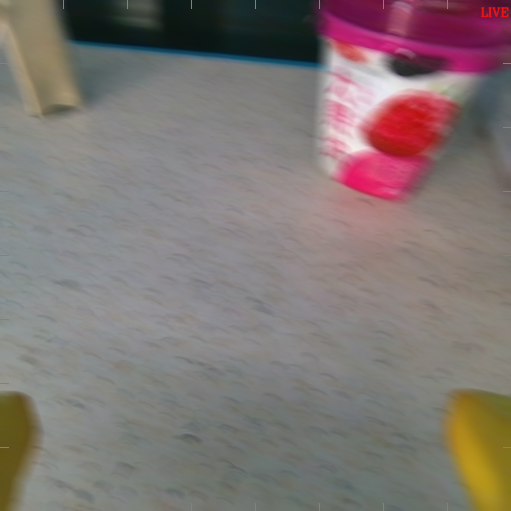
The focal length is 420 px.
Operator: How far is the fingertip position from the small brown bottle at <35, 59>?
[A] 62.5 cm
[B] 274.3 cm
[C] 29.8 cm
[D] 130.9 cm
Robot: [C] 29.8 cm
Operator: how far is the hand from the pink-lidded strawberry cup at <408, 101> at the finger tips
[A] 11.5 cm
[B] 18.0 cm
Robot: [B] 18.0 cm
